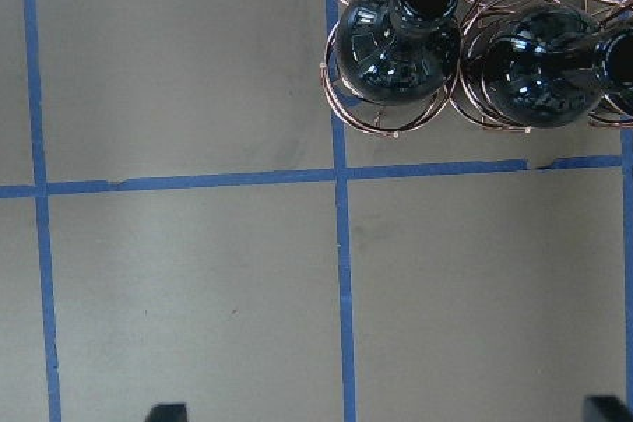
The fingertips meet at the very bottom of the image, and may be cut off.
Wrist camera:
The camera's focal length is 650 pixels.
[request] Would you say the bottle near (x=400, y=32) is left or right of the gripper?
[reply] right
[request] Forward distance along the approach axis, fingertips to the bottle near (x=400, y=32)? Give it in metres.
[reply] 0.156
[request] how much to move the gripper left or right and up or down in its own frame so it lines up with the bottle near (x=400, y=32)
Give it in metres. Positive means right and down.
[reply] (0.019, -0.112)
